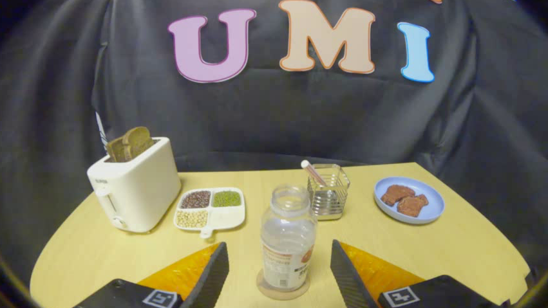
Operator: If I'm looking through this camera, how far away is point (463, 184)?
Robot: 31.3in
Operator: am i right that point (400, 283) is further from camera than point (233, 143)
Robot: No
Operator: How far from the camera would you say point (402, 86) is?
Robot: 27.0in
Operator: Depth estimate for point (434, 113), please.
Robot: 28.3in
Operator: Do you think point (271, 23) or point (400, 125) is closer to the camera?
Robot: Point (271, 23)
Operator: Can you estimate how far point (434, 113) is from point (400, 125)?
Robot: 8.4in
